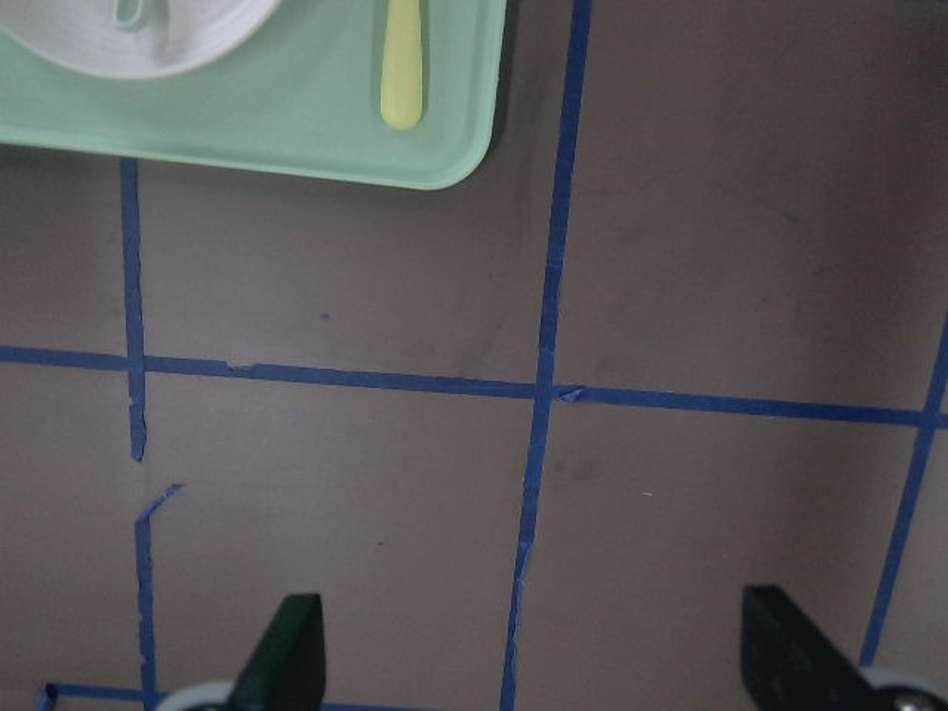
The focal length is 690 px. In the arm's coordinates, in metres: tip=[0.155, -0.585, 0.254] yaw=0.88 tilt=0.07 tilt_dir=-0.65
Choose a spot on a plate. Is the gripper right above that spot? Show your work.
Plate: at (74, 33)
Spot straight below the gripper: (498, 380)
Gap right in the image ≈ -0.213 m
Gap up in the image ≈ 0.194 m
Image right, in the arm's axes = (cos(yaw), sin(yaw)) = (cos(0.88), sin(0.88)) = (0.637, 0.771)
Image up, in the arm's axes = (-sin(yaw), cos(yaw)) = (-0.771, 0.637)
Move = gap right × image right + gap up × image up = -0.213 × (0.637, 0.771) + 0.194 × (-0.771, 0.637) = (-0.285, -0.041) m
New position = tip + move = (0.155, -0.585) + (-0.285, -0.041) = (-0.130, -0.626) m
Distance to move = √((-0.285)² + (-0.041)²) = 0.288 m
Lined up (within 0.02 m)? 0.288 ≥ 0.02, so no
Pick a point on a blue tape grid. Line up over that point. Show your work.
Blue tape grid: at (137, 363)
Spot straight below the gripper: (498, 380)
Gap right in the image ≈ -0.214 m
Gap up in the image ≈ 0.017 m
Image right, in the arm's axes = (cos(yaw), sin(yaw)) = (cos(0.88), sin(0.88)) = (0.637, 0.771)
Image up, in the arm's axes = (-sin(yaw), cos(yaw)) = (-0.771, 0.637)
Move = gap right × image right + gap up × image up = -0.214 × (0.637, 0.771) + 0.017 × (-0.771, 0.637) = (-0.149, -0.154) m
New position = tip + move = (0.155, -0.585) + (-0.149, -0.154) = (0.006, -0.739) m
Distance to move = √((-0.149)² + (-0.154)²) = 0.214 m
Lined up to begin with (within 0.02 m)? 0.214 ≥ 0.02, so no
